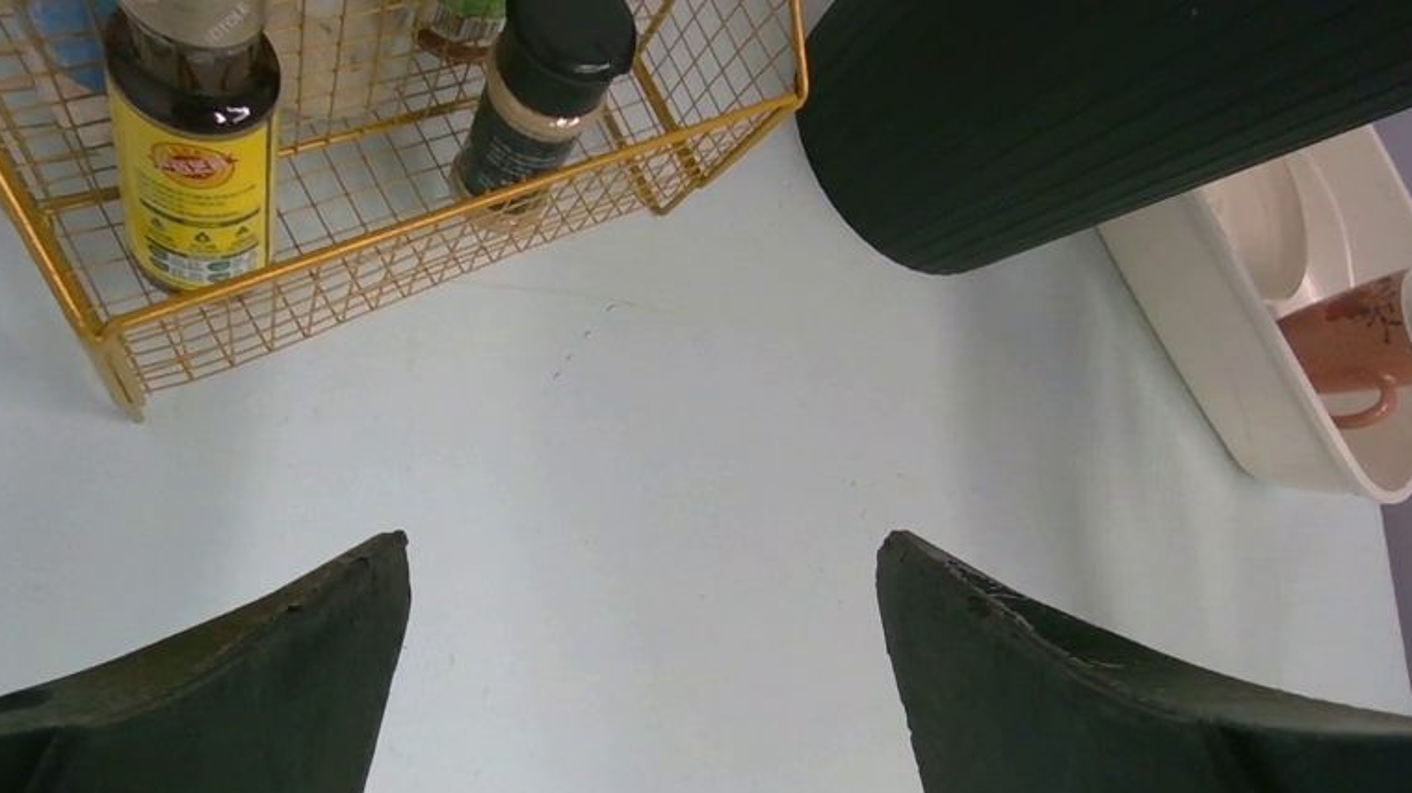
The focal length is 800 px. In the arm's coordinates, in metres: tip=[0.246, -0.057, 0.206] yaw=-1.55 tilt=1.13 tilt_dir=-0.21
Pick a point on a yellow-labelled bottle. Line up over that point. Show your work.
Yellow-labelled bottle: at (192, 158)
Where the gripper would land: (435, 588)
Offset right in the image ~ -0.088 m
Offset up in the image ~ 0.098 m
Image right, in the arm's axes = (cos(yaw), sin(yaw)) = (cos(-1.55), sin(-1.55)) = (0.021, -1.000)
Image up, in the arm's axes = (-sin(yaw), cos(yaw)) = (1.000, 0.021)
Move = offset right * image right + offset up * image up = -0.088 * (0.021, -1.000) + 0.098 * (1.000, 0.021) = (0.096, 0.090) m
Goal = tip + move = (0.246, -0.057) + (0.096, 0.090) = (0.342, 0.033) m
Length of the move = sqrt(0.096**2 + 0.090**2) = 0.132 m
Lined up already (within 0.02 m)? 0.132 >= 0.02, so no
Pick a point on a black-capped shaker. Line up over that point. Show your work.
Black-capped shaker: at (541, 84)
Where the gripper would land: (435, 588)
Offset right in the image ~ 0.001 m
Offset up in the image ~ 0.148 m
Image right, in the arm's axes = (cos(yaw), sin(yaw)) = (cos(-1.55), sin(-1.55)) = (0.021, -1.000)
Image up, in the arm's axes = (-sin(yaw), cos(yaw)) = (1.000, 0.021)
Move = offset right * image right + offset up * image up = 0.001 * (0.021, -1.000) + 0.148 * (1.000, 0.021) = (0.148, 0.002) m
Goal = tip + move = (0.246, -0.057) + (0.148, 0.002) = (0.394, -0.055) m
Length of the move = sqrt(0.148**2 + 0.002**2) = 0.148 m
Lined up already (within 0.02 m)? 0.148 >= 0.02, so no
